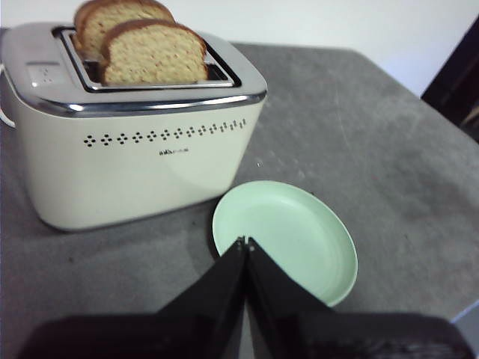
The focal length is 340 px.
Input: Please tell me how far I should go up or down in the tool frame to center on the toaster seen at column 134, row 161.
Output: 0.028 m down
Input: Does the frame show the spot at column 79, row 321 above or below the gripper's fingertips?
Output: below
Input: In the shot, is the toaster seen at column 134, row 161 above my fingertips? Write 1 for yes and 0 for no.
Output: 1
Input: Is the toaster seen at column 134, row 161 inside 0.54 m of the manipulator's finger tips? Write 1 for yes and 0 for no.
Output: 1
